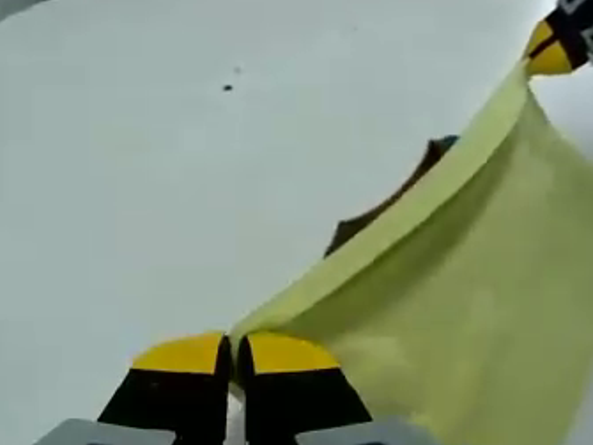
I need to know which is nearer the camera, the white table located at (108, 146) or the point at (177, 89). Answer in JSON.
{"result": "white table located at (108, 146)"}
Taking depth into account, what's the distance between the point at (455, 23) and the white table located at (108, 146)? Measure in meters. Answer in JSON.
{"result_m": 0.545}
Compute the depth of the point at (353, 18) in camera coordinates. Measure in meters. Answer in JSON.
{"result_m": 0.486}
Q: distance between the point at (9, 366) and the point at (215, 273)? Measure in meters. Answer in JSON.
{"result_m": 0.148}
